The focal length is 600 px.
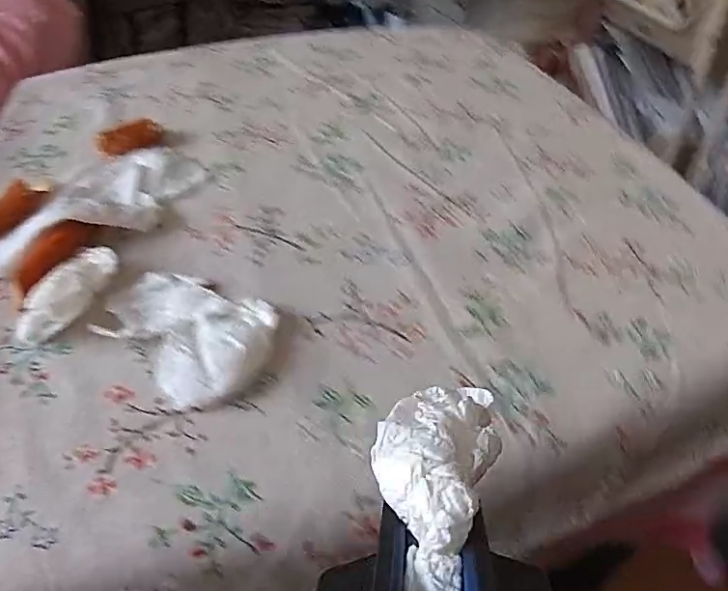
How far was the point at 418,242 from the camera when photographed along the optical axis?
323mm

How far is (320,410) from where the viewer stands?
233 millimetres

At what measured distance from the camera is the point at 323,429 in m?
0.226

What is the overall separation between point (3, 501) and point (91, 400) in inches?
2.29

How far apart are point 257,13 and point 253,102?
1.277 m

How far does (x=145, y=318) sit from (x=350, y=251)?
0.365 ft

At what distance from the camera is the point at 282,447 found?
21.8cm

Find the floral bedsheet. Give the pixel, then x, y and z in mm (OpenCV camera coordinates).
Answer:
[427, 174], at (40, -79, 380)

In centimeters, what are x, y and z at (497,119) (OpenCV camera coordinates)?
(10.3, -14.2, 45.3)

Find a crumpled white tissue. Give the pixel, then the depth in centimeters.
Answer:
(438,473), 10.7 centimeters

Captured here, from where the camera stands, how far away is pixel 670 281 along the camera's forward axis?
1.024ft

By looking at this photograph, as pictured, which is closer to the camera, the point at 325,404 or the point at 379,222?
the point at 325,404

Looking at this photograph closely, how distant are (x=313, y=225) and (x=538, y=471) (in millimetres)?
181

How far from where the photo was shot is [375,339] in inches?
10.46

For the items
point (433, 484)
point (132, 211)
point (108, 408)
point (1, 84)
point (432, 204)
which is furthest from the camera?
point (1, 84)

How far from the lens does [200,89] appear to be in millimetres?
466

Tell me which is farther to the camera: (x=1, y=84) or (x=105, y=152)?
(x=1, y=84)

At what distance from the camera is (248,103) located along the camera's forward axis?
446 millimetres

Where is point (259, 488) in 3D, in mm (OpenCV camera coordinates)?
(-39, 68, 204)
